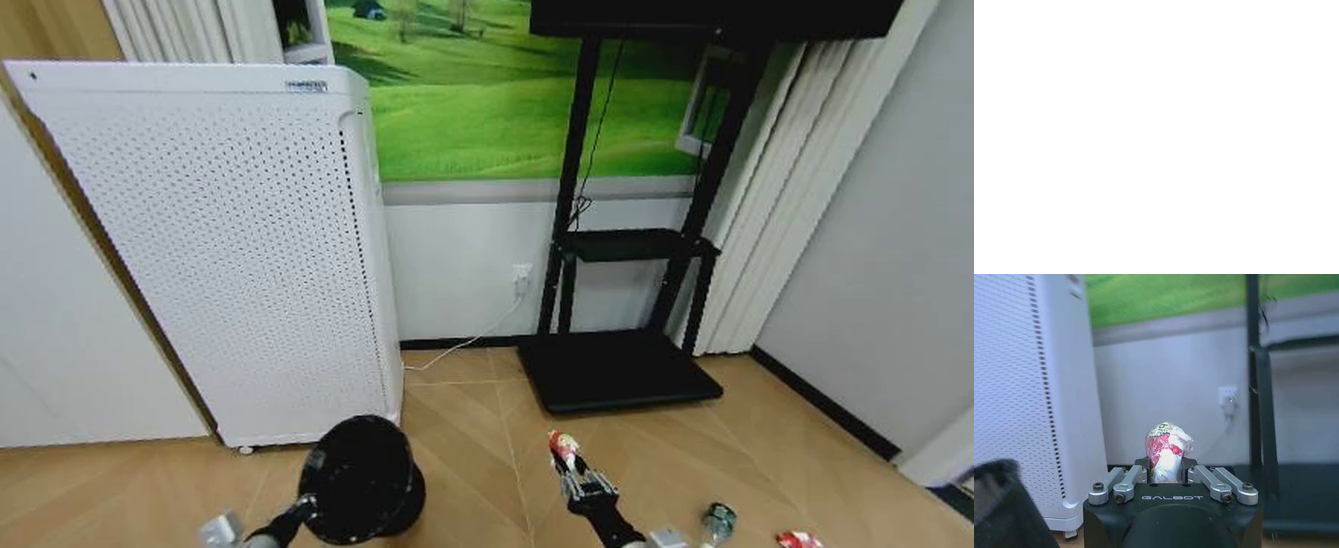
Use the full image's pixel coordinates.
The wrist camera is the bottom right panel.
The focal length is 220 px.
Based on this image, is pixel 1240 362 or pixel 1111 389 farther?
pixel 1111 389

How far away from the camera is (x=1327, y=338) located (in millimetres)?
633

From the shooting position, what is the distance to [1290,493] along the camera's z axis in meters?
0.756

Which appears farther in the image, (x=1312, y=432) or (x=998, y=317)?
(x=1312, y=432)

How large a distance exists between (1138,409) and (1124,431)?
0.142 meters

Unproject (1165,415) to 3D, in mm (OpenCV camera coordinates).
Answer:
(57, 11, 1091)

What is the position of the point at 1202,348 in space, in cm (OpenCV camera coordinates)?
(22.0, -28.9, 100.6)

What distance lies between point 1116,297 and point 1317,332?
0.883 m

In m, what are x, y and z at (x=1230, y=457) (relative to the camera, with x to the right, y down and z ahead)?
(0.359, 0.210, 1.051)

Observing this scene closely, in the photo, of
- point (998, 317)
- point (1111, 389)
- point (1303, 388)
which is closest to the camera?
point (998, 317)

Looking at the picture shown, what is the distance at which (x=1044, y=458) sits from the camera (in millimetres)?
659

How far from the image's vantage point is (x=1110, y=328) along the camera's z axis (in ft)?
3.546

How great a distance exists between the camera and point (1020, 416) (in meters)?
0.652

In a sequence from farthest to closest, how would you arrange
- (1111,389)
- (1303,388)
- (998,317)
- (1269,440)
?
1. (1111,389)
2. (1303,388)
3. (1269,440)
4. (998,317)

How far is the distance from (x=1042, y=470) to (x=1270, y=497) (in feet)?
2.375

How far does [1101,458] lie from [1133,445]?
0.326m

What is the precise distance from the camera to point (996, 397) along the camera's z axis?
659mm

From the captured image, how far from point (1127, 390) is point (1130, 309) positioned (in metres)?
0.378

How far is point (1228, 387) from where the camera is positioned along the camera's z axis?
1.008m

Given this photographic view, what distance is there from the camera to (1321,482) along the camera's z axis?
0.806 metres

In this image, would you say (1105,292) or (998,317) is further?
(1105,292)

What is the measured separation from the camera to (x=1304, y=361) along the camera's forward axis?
36.40 inches

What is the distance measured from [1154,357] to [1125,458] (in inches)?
21.33
